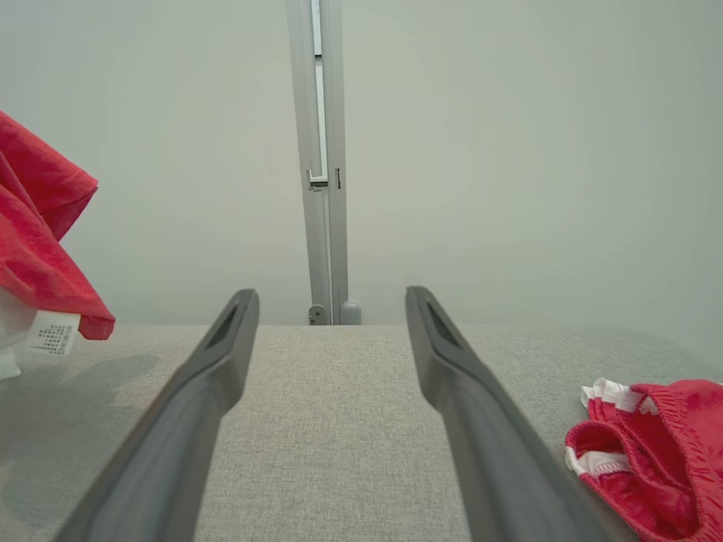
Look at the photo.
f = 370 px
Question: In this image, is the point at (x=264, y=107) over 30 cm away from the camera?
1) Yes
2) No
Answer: 1

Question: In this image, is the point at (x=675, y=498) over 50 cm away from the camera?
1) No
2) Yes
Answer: 1

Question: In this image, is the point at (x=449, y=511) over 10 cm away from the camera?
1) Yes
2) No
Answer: 1

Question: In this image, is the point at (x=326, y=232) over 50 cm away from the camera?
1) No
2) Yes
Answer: 2

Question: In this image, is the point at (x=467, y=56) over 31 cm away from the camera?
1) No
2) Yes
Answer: 2

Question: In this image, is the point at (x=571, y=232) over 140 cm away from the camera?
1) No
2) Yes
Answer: 1

